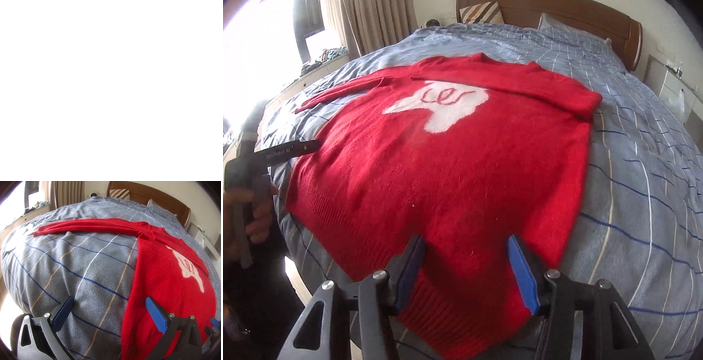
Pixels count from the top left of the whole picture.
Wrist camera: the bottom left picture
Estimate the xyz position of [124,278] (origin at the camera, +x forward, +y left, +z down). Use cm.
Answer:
(11.8, -2.1, 0.8)

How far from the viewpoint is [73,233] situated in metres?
0.182

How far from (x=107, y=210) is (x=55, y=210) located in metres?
0.364

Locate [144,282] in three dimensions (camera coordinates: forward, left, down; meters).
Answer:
(0.116, -0.052, 0.015)

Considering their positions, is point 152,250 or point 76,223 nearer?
point 152,250

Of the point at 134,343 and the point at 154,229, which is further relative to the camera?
the point at 154,229

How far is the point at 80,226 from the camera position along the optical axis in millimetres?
186

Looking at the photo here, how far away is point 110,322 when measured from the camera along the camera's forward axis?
87 millimetres

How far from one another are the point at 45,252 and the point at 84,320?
134 millimetres

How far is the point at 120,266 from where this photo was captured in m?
0.129

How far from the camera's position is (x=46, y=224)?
0.214 m

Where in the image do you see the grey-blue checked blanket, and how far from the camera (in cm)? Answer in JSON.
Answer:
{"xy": [69, 270], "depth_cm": 10.9}

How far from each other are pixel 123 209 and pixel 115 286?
2.291ft

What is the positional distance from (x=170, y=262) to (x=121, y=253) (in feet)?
0.389

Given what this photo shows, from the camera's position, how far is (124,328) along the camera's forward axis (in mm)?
84

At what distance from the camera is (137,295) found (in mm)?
105

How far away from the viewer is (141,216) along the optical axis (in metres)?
0.473

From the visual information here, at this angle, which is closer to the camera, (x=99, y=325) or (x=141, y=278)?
(x=99, y=325)
